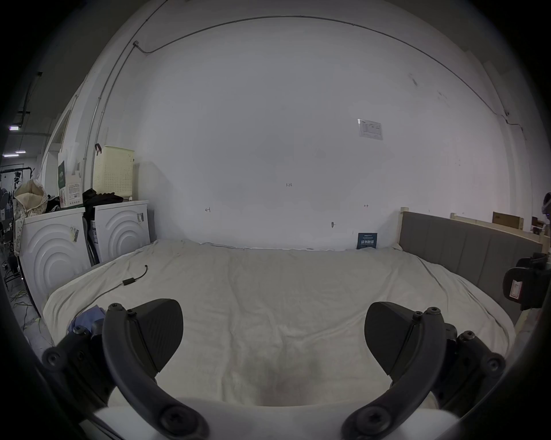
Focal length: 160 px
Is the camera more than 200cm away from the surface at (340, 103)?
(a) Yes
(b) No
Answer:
b
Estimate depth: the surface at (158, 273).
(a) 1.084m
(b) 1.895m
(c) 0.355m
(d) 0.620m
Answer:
d
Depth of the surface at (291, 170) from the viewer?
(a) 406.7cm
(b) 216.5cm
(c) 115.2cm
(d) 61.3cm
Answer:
c
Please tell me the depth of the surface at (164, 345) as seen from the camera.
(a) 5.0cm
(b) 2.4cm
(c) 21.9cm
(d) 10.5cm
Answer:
a
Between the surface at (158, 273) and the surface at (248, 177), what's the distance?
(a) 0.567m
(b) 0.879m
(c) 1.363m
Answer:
b
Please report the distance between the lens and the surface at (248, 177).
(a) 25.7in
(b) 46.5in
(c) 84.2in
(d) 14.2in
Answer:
b
